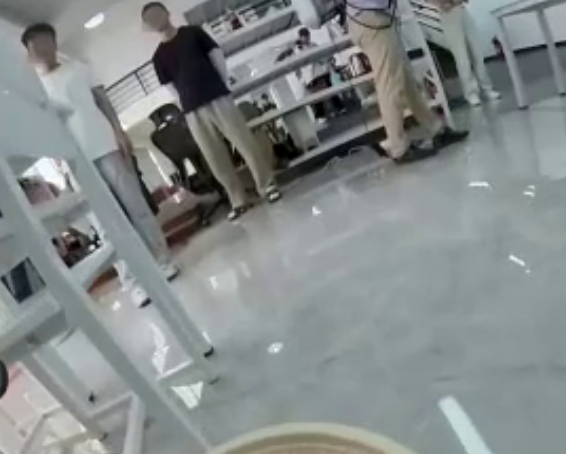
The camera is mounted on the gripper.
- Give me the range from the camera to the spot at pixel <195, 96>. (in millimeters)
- 2419 mm
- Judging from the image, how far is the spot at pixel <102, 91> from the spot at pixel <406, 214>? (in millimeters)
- 1769 mm
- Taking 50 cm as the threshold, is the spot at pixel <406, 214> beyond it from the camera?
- yes
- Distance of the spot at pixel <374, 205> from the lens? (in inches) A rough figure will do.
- 60 in
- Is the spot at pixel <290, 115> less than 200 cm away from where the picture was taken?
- no
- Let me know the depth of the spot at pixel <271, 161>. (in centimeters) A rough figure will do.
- 295 cm
